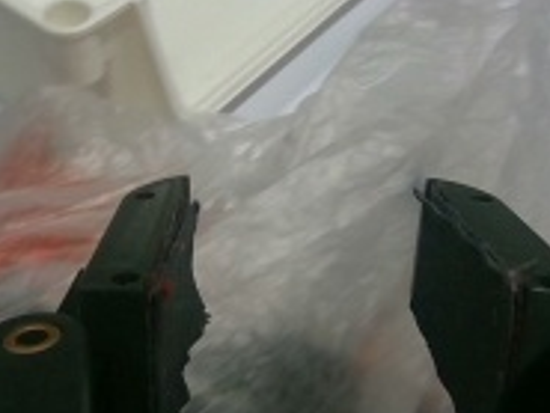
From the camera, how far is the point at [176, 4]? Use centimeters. 34.6
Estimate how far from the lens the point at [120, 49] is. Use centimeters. 22.7
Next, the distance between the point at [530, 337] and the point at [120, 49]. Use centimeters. 18.8
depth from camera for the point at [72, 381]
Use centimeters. 6.3
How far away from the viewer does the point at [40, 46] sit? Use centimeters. 22.0
